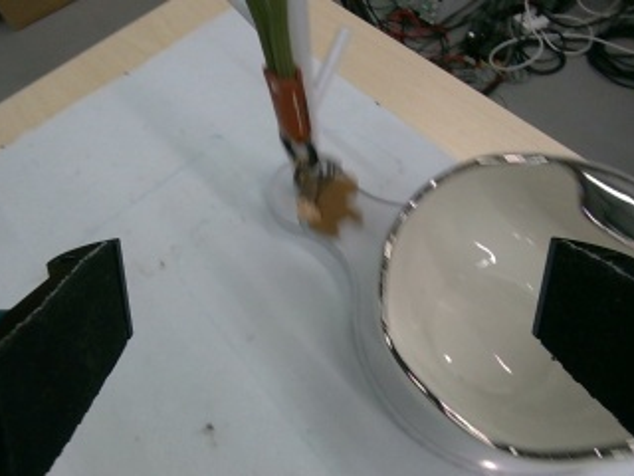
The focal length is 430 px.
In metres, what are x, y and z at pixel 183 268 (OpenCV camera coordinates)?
(-0.094, 0.022, 0.297)

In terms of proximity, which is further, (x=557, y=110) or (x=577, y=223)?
(x=557, y=110)

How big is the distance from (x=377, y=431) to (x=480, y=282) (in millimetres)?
105

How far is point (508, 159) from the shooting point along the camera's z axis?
0.196 meters

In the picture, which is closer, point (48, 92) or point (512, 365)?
point (512, 365)

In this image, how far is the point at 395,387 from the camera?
0.242 m

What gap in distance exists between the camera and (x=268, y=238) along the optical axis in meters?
0.304

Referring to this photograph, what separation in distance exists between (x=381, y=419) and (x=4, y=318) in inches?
8.88

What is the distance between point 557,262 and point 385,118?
27.5 centimetres

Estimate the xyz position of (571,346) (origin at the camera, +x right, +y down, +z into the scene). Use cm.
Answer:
(5.0, 2.1, 8.8)

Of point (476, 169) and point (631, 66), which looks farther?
point (631, 66)

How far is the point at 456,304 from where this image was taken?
260 millimetres

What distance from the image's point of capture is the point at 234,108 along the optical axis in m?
0.362

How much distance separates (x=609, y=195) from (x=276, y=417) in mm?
198

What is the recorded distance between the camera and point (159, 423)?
9.90 inches

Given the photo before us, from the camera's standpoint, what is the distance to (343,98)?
1.176 feet

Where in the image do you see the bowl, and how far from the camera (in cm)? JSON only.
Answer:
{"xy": [498, 318], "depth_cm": 25.6}

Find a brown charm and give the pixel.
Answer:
[331, 209]

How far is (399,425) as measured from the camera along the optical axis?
245 mm
